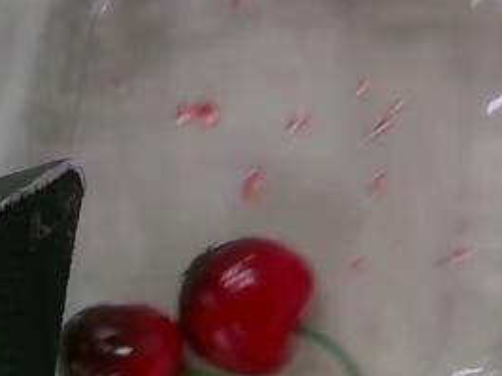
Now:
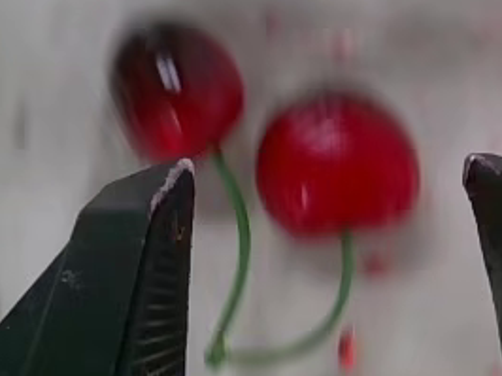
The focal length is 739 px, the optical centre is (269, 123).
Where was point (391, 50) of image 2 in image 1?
[280, 0]
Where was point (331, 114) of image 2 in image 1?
moved
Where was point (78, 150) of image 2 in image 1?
[14, 73]
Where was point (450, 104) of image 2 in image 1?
[326, 46]
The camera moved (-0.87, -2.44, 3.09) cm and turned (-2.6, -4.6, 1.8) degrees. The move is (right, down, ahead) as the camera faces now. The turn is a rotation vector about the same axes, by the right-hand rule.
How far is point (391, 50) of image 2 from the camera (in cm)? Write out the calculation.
Same point in image 1: (280, 0)
Lens distortion: small
With the camera's turn undone = (280, 0) rotated by (2.6, 4.6, -1.8) degrees = (335, -37)
Parallax in y = -37 - 50 = -87 px
Pixels from centre = -37 - 123 = -160 px
Depth = (focal length * move down - pixels from centre * move ahead) / parallax = (739 * (-2.44) - (-160) * 3.09) / (-87) = (-1803.16 - (-494.4)) / (-87) = -1308.76 / (-87) = 15.0 cm
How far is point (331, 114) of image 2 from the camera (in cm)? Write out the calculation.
Same point in image 1: it moved, so can't triangulate
Depth by eye ≈ 14.6 cm
